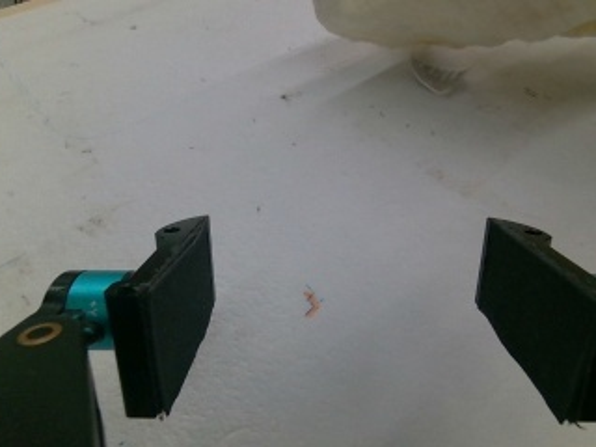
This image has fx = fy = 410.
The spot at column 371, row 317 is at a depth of 15.3 centimeters.
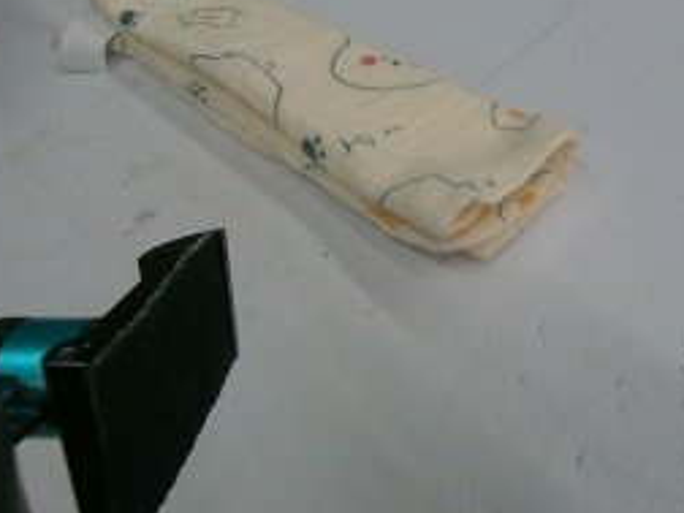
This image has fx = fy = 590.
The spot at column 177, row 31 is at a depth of 29.0 centimeters.
